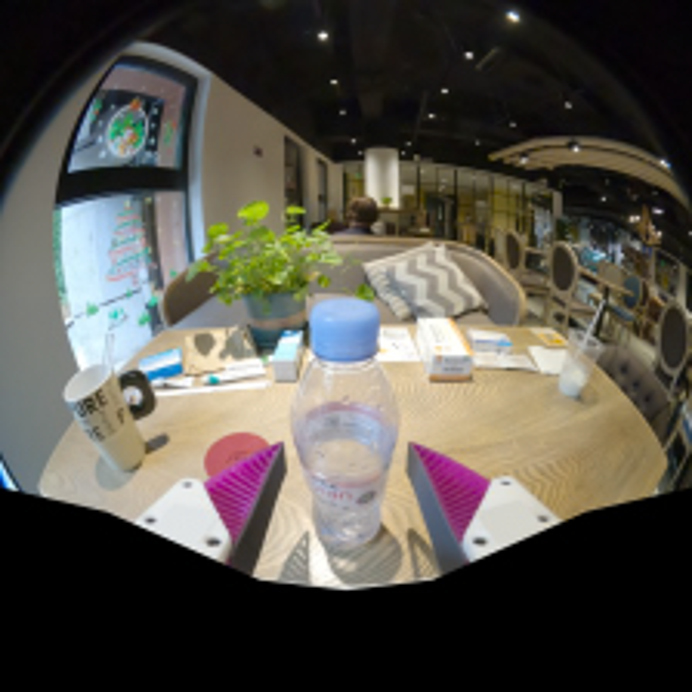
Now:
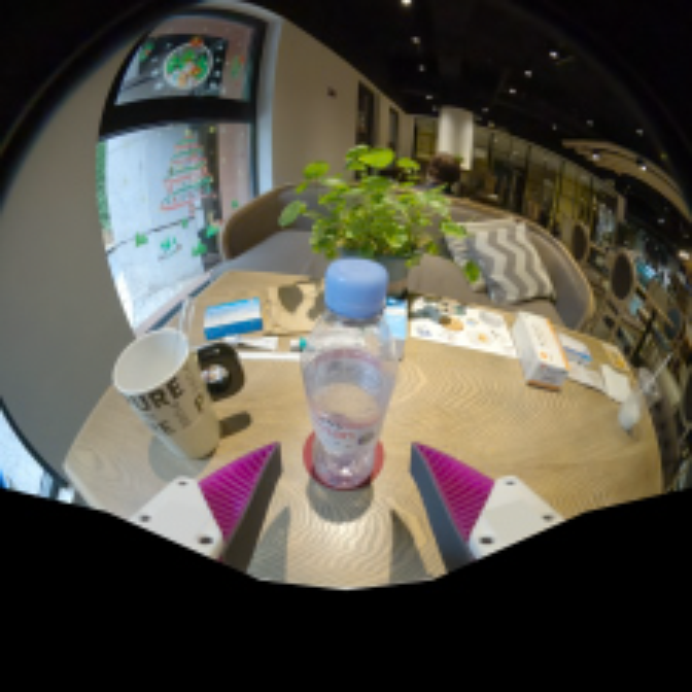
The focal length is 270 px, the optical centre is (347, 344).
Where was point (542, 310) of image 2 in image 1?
[471, 320]
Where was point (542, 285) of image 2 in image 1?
[470, 299]
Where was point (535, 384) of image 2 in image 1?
[438, 378]
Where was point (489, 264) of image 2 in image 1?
[411, 291]
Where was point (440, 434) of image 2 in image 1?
hidden
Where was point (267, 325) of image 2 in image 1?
[186, 368]
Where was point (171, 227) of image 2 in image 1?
[120, 300]
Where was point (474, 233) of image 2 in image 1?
[393, 265]
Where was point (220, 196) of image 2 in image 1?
[161, 266]
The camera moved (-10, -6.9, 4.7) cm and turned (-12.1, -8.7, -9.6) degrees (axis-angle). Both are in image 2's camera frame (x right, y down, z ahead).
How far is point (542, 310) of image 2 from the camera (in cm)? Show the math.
Same point in image 1: (471, 320)
Lens distortion: too large to triangulate
Depth ≈ 99.2 cm
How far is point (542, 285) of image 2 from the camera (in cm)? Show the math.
Same point in image 1: (470, 299)
Lens distortion: too large to triangulate
Depth ≈ 102.8 cm
